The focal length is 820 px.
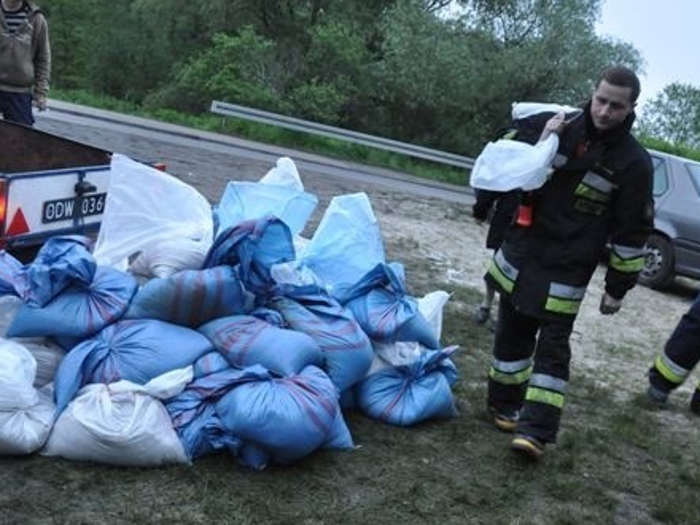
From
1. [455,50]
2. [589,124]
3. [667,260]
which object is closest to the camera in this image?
[589,124]

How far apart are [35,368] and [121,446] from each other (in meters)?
0.55

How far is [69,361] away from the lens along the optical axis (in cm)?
335

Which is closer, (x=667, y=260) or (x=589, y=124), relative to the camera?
(x=589, y=124)

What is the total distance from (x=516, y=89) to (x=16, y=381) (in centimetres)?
2041

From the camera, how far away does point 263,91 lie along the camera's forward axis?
21.7 meters

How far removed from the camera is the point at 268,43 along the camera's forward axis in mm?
23467

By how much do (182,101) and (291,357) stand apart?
2444 cm

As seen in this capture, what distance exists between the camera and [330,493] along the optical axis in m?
3.20

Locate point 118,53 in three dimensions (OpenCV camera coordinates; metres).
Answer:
(-10.01, -9.04, 35.61)

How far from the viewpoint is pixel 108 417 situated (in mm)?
3091

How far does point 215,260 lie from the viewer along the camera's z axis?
388 cm

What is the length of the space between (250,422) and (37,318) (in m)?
1.08

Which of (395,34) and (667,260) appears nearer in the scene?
(667,260)

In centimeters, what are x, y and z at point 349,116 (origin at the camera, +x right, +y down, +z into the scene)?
(-2, -405, 2286)

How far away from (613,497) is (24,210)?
3216mm

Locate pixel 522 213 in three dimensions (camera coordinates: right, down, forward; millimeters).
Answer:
(824, -231, 3896)

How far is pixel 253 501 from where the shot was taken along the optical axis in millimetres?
3013

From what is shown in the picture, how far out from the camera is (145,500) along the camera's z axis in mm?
2923

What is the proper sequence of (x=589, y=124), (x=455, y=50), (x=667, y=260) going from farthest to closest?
(x=455, y=50)
(x=667, y=260)
(x=589, y=124)

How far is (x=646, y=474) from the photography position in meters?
3.96

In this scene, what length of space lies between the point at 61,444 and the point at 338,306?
1.48m

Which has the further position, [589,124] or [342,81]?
[342,81]
